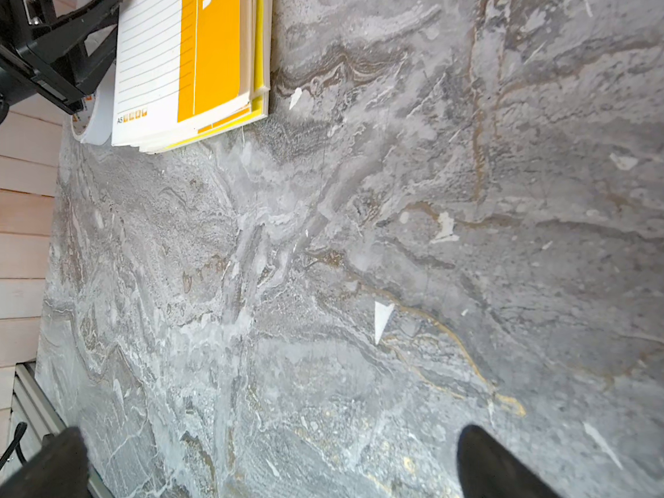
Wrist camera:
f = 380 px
* **measured depth of the surface at (386, 365):** 19 centimeters
* **range to the notebook at (194, 14):** 25 centimeters
* **the surface at (112, 199) range from camera:** 39 centimeters
